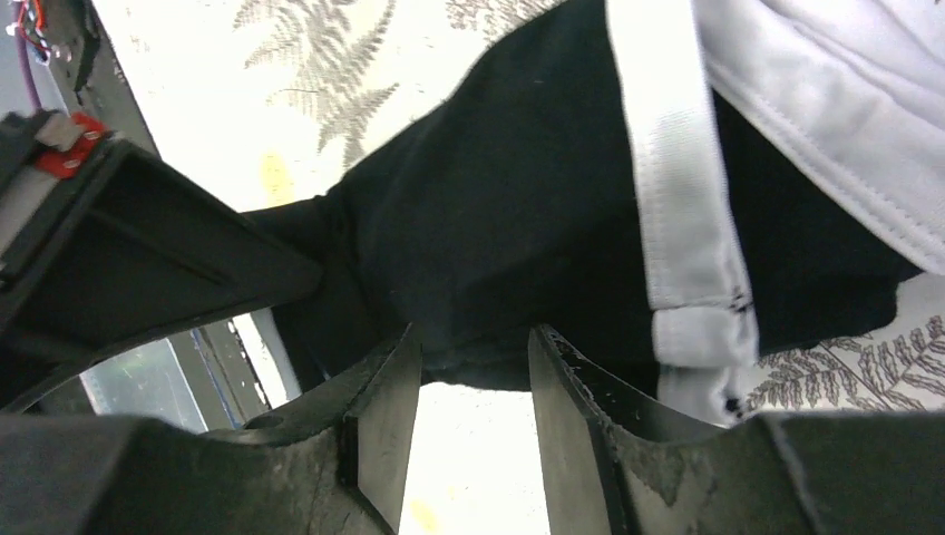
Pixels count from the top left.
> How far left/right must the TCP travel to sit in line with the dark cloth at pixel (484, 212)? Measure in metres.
Right 0.003 m
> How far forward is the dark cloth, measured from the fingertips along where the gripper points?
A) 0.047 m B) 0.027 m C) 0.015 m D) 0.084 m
B
